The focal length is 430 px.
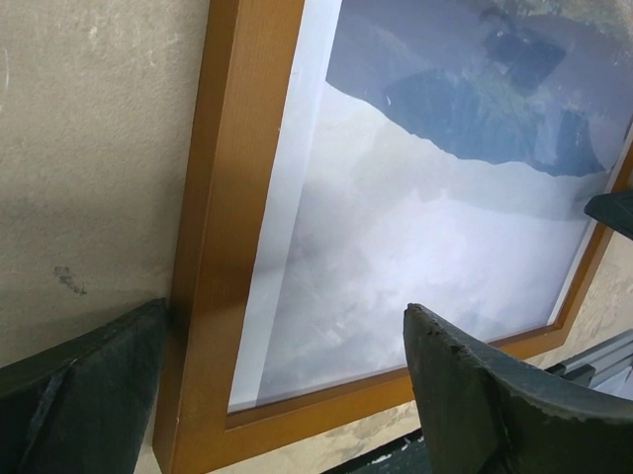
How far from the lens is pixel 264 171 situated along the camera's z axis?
0.132m

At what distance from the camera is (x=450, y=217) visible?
0.210m

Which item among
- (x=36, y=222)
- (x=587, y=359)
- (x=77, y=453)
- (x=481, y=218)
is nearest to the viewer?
(x=77, y=453)

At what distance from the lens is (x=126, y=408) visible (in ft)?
0.363

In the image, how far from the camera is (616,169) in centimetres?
30.6

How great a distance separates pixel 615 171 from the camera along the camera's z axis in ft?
1.007

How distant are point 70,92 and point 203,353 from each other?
0.088 meters

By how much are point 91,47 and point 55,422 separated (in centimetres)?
9.0

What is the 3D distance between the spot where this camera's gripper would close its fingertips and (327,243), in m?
0.034

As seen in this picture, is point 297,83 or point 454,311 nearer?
point 297,83

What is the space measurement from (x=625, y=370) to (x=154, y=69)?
2.483 feet

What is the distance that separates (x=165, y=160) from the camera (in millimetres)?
130

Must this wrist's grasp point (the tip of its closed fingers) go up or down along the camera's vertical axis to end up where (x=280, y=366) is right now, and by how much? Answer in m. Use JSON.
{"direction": "down", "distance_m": 0.029}

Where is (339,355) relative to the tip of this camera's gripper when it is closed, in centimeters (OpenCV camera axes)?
(2.2, 2.9, 5.0)

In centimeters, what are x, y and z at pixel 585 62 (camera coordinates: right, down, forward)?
(14.6, -9.5, 23.2)

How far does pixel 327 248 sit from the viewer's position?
16.9 cm

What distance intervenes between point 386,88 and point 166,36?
0.078 metres

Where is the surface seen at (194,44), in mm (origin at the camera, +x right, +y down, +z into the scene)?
(-36, -56, 123)

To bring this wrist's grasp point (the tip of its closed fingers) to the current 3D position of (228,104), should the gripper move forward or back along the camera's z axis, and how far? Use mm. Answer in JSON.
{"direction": "back", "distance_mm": 30}

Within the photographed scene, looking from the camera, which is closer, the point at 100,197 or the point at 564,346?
the point at 100,197

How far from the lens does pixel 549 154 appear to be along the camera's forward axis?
245mm

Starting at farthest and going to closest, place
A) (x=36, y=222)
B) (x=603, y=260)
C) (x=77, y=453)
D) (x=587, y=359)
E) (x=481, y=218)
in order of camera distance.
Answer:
1. (x=587, y=359)
2. (x=603, y=260)
3. (x=481, y=218)
4. (x=36, y=222)
5. (x=77, y=453)

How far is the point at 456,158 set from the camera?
197mm

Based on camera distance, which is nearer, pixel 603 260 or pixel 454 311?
pixel 454 311

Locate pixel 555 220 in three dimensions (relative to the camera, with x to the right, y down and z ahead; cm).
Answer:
(15.7, -1.1, 28.0)

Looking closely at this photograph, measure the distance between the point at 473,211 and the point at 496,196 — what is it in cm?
1.9

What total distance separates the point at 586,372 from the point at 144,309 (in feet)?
1.735
